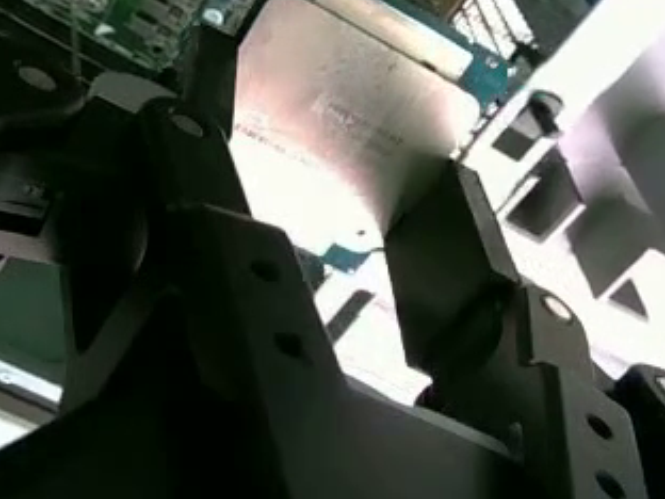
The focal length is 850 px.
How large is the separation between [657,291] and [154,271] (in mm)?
414

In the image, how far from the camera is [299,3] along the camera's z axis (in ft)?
0.450

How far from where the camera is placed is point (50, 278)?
1.010 feet

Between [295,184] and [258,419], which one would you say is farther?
[295,184]

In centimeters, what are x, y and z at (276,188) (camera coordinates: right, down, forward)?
(-1.1, -1.1, 15.8)

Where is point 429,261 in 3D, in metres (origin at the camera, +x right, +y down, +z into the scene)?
(0.017, 0.002, 0.150)

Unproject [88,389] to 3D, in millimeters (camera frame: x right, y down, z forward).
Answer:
(-28, 16, 96)

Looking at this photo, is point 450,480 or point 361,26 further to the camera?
point 361,26

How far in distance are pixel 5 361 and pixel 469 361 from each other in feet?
0.581

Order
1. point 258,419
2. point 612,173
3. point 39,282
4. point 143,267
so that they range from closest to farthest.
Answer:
point 258,419
point 143,267
point 39,282
point 612,173

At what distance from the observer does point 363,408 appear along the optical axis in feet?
0.291

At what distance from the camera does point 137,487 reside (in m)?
0.070

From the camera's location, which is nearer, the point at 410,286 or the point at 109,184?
the point at 109,184

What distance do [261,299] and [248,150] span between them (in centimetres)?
7.2

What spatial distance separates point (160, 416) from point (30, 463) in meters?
0.013

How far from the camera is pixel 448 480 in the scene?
0.087 meters

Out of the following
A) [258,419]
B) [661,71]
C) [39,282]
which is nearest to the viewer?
[258,419]

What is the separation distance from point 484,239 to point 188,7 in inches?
9.44

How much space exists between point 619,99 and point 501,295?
11.29 inches

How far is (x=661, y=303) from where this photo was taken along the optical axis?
0.467m

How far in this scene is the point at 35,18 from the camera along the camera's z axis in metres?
0.343

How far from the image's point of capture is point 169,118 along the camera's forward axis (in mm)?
111

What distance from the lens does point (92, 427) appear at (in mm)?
72
